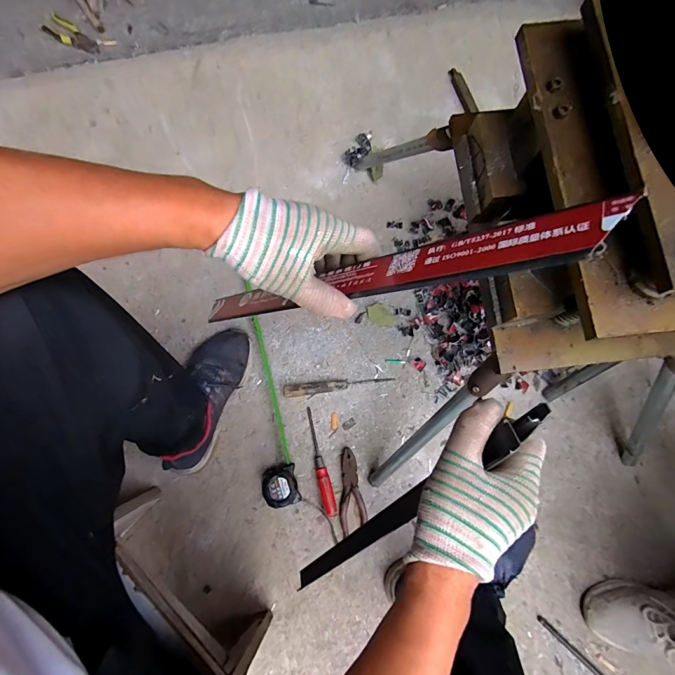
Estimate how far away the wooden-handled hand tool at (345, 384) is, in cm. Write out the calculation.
Edge pixels: (282, 391), (394, 379)
True size parallel to the image plane ≈ 22.7 cm
Size in pixels = √((394 - 282)² + (391 - 379)²) = 113 px
Focal length ≈ 370 px
Depth = focal length · true size / size in pixels = 370 · 22.7 / 113 = 74.3 cm
